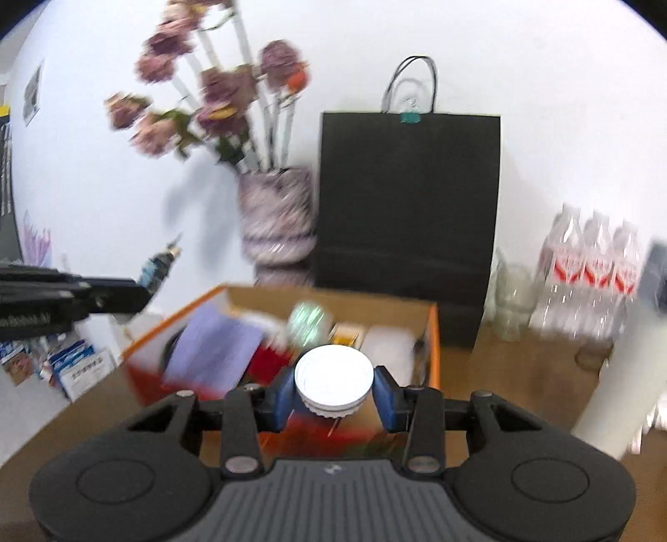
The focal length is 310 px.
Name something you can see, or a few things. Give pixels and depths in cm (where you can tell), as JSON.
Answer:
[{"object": "purple sheet", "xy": [213, 350], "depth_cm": 33.2}, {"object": "wrapper", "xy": [161, 263]}, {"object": "box", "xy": [434, 346], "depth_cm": 30.0}, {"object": "round white jar lid", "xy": [334, 382], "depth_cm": 13.2}]

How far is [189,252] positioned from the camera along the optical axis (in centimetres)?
69.9

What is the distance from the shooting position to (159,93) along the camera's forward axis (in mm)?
547

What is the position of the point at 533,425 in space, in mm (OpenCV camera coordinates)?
(54, 34, 67)

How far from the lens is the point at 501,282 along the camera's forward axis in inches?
17.41

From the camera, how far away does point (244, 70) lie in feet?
0.96

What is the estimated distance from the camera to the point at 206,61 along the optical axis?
1.553ft

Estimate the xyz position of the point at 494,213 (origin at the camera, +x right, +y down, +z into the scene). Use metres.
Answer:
(0.193, -0.104, 0.330)

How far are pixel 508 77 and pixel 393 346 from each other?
0.44m

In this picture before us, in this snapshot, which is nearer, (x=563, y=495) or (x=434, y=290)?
(x=563, y=495)

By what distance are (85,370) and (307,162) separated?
1341 millimetres

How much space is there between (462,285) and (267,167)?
0.32 metres

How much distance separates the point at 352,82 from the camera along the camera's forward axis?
41.9 cm

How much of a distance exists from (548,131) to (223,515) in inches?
21.47

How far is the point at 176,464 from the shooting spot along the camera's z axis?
5.1 centimetres

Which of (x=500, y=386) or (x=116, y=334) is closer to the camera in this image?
(x=500, y=386)

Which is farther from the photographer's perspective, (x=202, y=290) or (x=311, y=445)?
(x=202, y=290)

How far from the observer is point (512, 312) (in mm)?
420
